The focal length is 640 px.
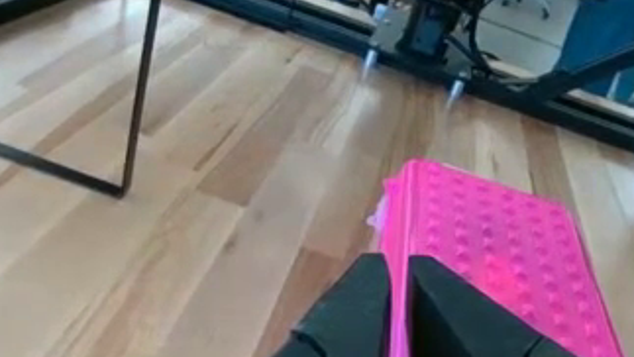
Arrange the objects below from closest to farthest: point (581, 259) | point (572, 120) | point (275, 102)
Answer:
point (581, 259) → point (275, 102) → point (572, 120)

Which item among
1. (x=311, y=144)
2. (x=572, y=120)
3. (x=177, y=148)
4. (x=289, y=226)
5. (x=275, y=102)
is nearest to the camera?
(x=289, y=226)

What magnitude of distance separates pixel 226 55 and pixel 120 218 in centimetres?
30.4

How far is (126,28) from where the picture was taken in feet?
2.14

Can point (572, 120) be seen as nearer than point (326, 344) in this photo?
No

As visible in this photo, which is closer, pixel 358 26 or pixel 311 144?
pixel 311 144

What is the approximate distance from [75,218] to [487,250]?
244mm

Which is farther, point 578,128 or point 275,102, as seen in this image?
point 578,128

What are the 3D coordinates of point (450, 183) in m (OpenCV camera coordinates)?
(0.087, 0.003, 0.409)

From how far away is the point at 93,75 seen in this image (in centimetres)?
54.7

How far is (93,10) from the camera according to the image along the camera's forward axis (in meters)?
0.67

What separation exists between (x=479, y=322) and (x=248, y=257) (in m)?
0.33

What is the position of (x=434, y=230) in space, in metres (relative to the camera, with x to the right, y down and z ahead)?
(0.067, 0.030, 0.360)

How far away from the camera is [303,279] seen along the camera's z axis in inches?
15.66

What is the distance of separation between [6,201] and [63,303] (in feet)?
0.30

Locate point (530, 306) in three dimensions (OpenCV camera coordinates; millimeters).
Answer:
(111, 66, 323)

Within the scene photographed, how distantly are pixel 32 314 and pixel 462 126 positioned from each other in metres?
0.48

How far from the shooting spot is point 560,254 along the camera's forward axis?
37.5 cm

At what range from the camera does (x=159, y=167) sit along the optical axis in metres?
0.46

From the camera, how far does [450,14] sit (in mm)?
737

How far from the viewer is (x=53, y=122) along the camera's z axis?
469 mm

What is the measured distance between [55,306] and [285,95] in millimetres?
341

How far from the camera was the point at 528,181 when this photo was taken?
0.60 m
